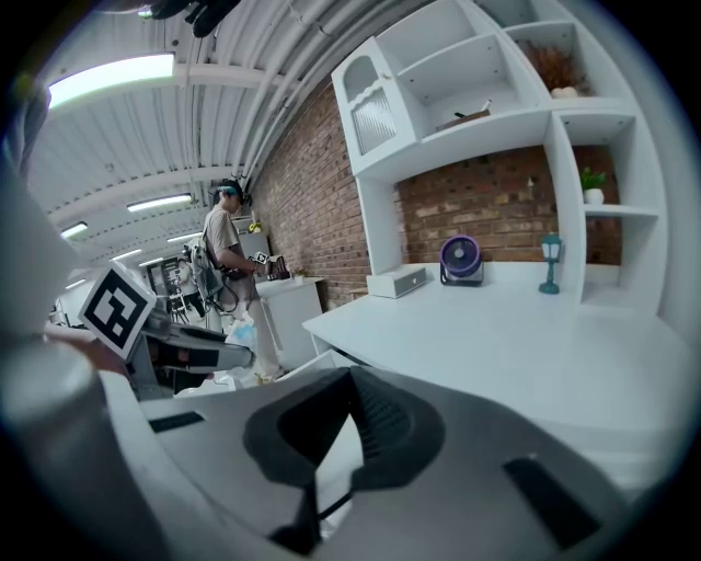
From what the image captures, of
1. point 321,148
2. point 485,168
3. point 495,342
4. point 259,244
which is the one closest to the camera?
point 495,342

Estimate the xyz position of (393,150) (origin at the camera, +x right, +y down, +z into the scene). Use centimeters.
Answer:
(14.3, -44.0, 46.6)

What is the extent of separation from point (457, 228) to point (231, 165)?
3569 millimetres

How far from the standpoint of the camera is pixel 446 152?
0.464 m

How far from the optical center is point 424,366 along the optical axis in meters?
0.248

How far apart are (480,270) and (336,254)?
1022 mm

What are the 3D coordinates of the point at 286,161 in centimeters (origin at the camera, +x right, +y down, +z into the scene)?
(-72.9, -134.0, 155.4)

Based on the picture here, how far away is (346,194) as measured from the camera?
43.09 inches

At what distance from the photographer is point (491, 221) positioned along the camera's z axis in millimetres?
554

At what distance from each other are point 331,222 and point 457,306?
111.5 centimetres

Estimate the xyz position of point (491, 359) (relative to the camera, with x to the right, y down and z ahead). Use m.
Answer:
(0.235, 0.133, 0.213)

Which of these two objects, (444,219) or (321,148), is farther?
(321,148)

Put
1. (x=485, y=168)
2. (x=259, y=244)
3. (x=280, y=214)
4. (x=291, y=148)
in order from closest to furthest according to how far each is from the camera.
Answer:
(x=485, y=168) → (x=291, y=148) → (x=280, y=214) → (x=259, y=244)

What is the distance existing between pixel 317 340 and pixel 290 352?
1.007m

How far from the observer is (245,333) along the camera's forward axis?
175 mm

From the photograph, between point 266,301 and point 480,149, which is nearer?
point 480,149

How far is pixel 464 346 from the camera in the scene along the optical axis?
26.6 cm

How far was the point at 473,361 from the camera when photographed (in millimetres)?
226

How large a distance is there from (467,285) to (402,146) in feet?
1.798

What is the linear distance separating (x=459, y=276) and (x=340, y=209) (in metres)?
0.942

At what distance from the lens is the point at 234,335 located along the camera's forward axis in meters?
0.171

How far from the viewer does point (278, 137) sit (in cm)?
156.9

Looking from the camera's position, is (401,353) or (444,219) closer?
(401,353)
